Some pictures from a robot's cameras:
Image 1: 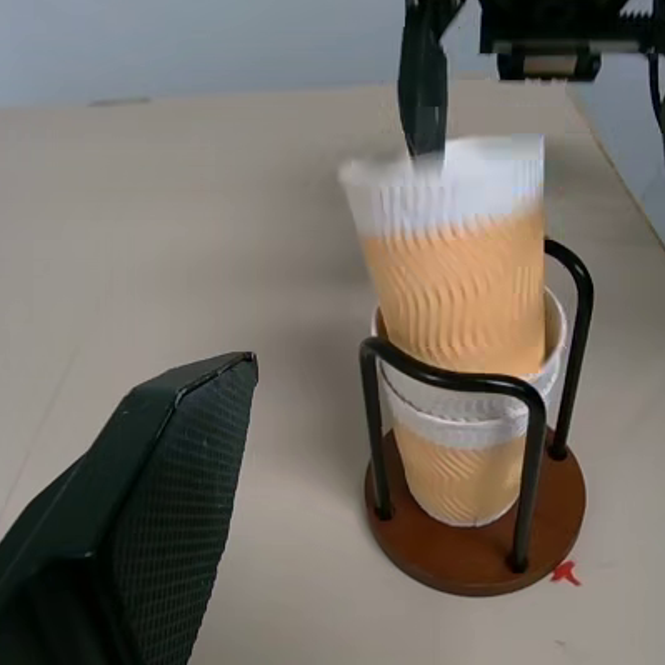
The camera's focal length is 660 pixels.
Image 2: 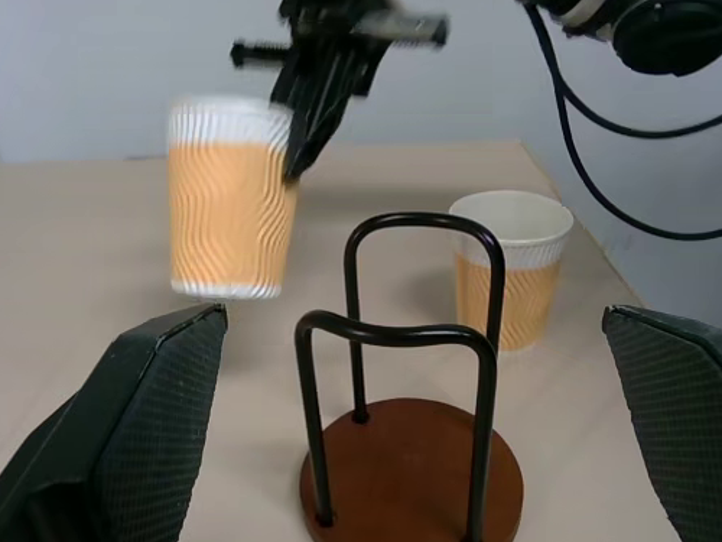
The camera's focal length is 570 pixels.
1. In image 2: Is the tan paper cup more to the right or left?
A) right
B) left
B
